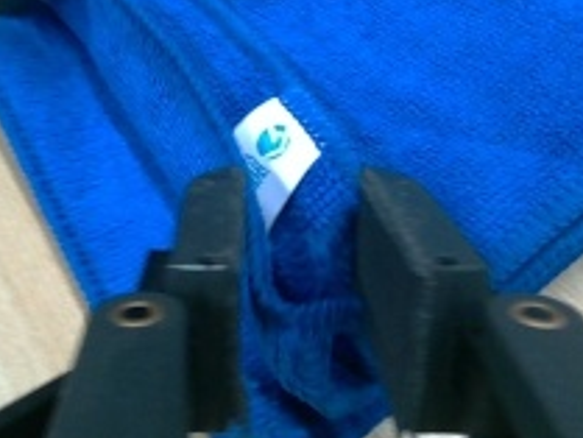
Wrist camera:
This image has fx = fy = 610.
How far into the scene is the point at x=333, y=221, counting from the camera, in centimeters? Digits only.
10.3

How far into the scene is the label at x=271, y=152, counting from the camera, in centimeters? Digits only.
11.3

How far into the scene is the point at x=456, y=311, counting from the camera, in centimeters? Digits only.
7.5

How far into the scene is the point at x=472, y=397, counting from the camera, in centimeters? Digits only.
7.5

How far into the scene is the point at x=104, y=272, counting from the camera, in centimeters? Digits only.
13.1

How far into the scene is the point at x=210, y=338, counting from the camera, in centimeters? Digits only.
7.3

